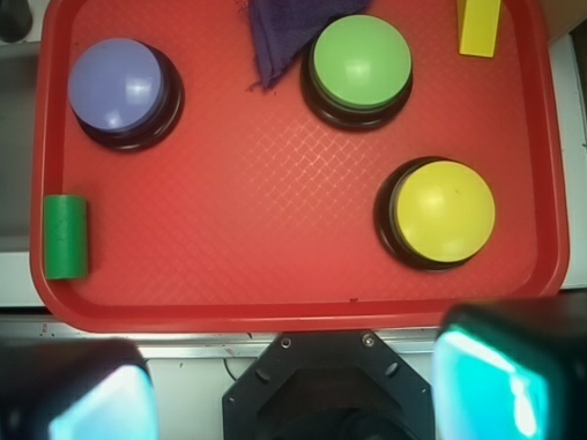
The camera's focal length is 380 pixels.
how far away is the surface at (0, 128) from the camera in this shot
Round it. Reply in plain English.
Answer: I'd estimate 30 cm.
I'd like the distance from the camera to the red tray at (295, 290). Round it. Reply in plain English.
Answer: It's roughly 29 cm from the lens.
